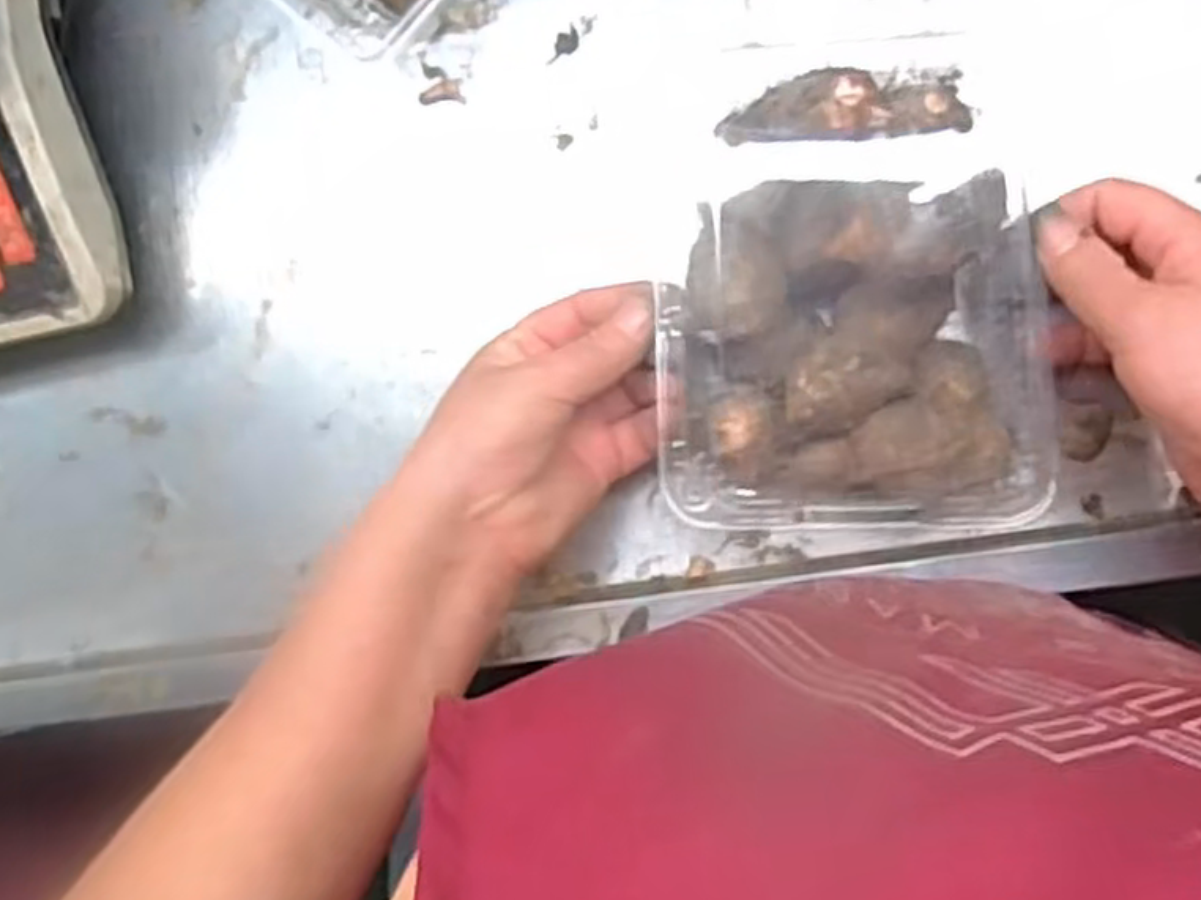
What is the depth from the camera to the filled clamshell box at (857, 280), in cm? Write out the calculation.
Edge pixels: (854, 39), (854, 528)
Real size across the line of sight ≈ 17.6 cm
Size in the image = 528 − 39 = 489 px
Focal length ≈ 1130 px
Depth = focal length × real size ÷ size in the image = 1130 × 17.6 ÷ 489 = 40.7 cm
